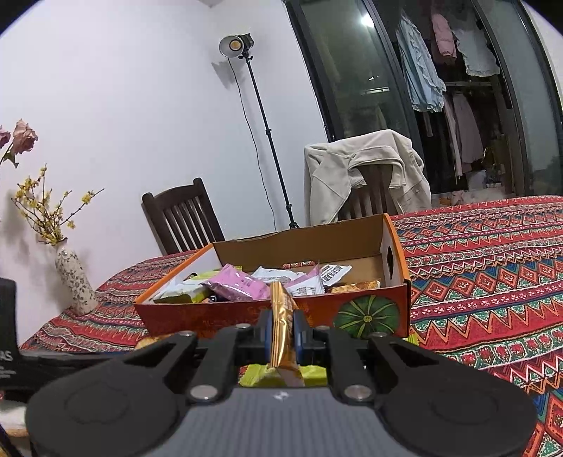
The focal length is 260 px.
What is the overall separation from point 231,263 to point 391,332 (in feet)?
1.171

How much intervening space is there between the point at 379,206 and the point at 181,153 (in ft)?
3.160

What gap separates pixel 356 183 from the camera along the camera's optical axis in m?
1.079

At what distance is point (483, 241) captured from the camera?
34.3 cm

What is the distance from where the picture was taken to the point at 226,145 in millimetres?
1483

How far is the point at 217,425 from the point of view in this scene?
44 mm

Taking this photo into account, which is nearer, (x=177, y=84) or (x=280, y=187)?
(x=177, y=84)

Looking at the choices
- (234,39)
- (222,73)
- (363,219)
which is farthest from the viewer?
(222,73)

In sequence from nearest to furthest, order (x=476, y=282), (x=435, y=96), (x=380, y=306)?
(x=380, y=306) < (x=476, y=282) < (x=435, y=96)

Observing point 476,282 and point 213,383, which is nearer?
point 213,383

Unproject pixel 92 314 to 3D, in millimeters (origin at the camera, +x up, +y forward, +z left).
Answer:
(-138, 467, 431)

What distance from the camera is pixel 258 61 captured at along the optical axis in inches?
60.42

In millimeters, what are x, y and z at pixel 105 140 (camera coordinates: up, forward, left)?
(416, 727, 644)

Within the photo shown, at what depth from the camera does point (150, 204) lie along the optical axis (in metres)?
0.892

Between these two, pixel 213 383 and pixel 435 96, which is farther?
pixel 435 96

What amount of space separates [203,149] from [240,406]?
144.6cm

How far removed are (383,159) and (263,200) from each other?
1.002m

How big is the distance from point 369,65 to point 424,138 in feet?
4.620

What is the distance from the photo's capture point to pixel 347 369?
6.5cm

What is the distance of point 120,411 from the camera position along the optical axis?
0.041m

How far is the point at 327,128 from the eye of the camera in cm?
175.1

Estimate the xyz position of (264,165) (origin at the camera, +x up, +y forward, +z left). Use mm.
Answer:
(625, 1771, 120)

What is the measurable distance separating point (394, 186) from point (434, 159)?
7.383 ft
